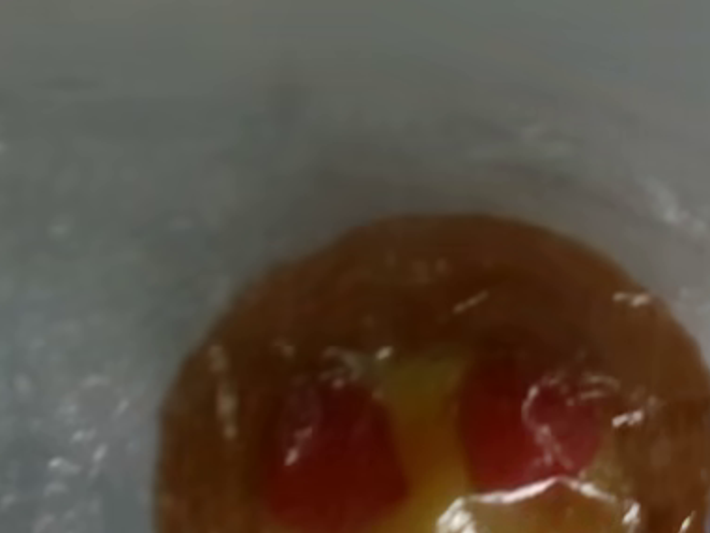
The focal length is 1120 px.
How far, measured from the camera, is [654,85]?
0.488 feet

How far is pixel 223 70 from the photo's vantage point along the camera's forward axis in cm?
15.4

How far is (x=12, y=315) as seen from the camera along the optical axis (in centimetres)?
16.2

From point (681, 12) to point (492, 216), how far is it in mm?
36

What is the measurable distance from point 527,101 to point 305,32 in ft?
0.10

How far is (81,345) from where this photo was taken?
0.534 ft

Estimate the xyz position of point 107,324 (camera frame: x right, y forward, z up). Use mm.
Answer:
(-36, 162, -8)

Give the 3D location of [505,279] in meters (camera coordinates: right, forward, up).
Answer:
(0.021, 0.155, -0.002)

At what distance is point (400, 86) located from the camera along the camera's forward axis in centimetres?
15.2

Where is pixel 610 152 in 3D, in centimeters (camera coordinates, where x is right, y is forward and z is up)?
(3.4, 15.1, 1.5)

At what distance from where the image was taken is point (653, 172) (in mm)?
151

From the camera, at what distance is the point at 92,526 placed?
0.17 meters

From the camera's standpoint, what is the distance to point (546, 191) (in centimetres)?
15.4

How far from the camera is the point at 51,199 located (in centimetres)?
15.9

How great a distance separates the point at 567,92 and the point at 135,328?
6.9 cm

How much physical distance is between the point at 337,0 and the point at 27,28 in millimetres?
42
